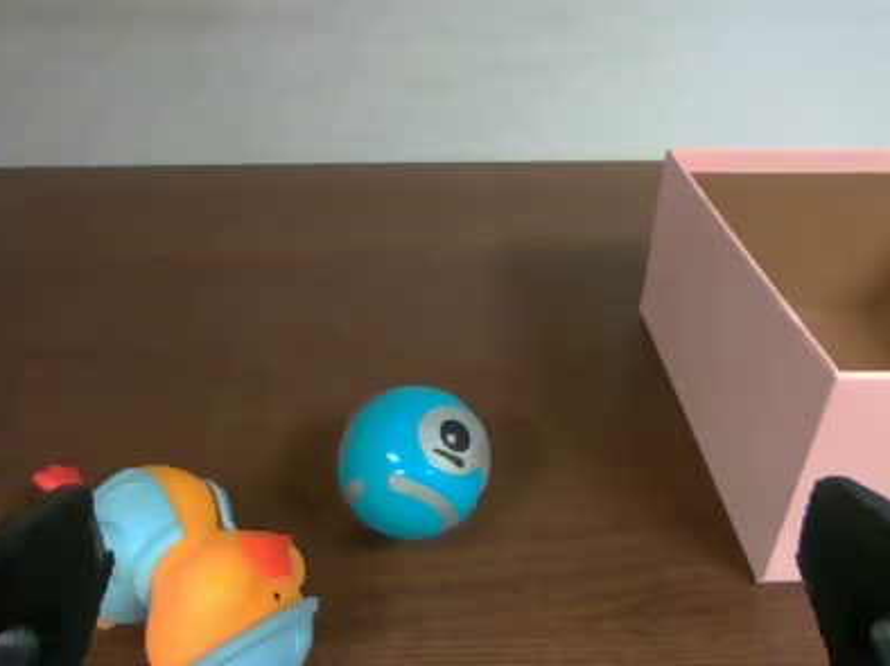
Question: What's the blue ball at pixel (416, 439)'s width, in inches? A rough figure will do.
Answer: The blue ball at pixel (416, 439) is roughly 2 in across.

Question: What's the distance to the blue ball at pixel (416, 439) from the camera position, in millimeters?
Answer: The camera sees the blue ball at pixel (416, 439) at a depth of 262 mm.

